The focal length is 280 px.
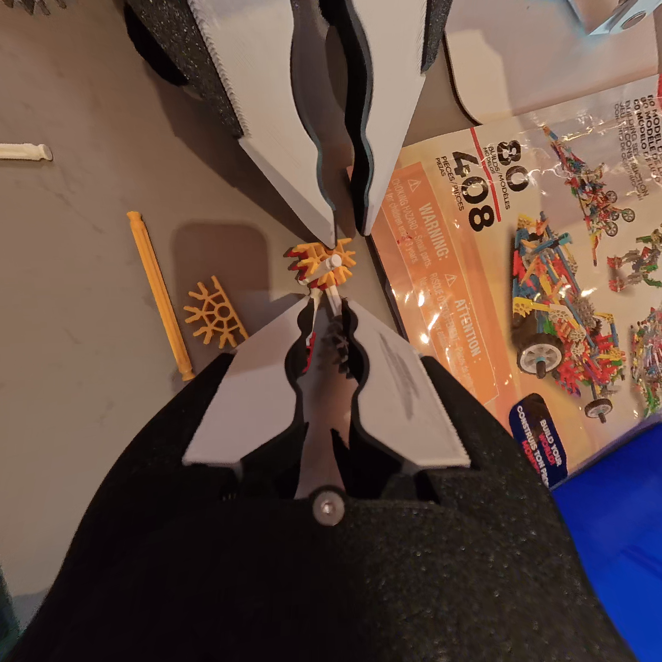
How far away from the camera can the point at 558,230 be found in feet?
0.617

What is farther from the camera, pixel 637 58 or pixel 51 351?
pixel 637 58

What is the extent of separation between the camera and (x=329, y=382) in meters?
0.166

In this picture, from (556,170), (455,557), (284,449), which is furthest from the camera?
(556,170)

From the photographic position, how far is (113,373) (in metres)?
0.141

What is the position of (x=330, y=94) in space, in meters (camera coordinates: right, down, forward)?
(0.000, -0.133, 0.155)

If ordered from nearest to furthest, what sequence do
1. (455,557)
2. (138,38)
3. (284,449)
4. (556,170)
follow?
(455,557) < (284,449) < (138,38) < (556,170)

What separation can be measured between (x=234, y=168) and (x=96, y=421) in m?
0.148

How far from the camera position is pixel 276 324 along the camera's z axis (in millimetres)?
112

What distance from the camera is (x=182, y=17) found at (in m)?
0.068

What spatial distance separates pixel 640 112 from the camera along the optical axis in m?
0.198

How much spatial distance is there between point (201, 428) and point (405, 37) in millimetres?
128

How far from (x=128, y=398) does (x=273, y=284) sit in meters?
0.095

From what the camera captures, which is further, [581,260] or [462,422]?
[581,260]

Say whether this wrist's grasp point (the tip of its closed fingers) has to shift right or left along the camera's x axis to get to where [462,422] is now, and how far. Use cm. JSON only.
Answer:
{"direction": "right", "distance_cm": 3.4}

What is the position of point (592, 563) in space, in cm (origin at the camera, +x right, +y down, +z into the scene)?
(14.4, 12.8, 15.3)

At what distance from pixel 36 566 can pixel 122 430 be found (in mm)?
76

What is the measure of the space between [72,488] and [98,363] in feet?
0.211

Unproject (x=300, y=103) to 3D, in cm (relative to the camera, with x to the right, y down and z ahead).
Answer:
(-1.7, -12.5, 15.3)

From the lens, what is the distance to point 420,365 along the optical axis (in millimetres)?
91

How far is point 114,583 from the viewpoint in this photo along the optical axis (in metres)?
0.042

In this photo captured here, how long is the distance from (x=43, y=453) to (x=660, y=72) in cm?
46.5

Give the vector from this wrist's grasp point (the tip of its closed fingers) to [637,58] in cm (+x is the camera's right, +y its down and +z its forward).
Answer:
(21.5, -17.6, 4.3)

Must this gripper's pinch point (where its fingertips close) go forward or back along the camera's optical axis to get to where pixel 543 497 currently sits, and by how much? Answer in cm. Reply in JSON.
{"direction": "back", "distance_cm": 9.5}

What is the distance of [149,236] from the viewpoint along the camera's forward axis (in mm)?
141

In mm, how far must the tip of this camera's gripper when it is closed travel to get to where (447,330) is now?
70

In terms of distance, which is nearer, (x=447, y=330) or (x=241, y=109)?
(x=241, y=109)
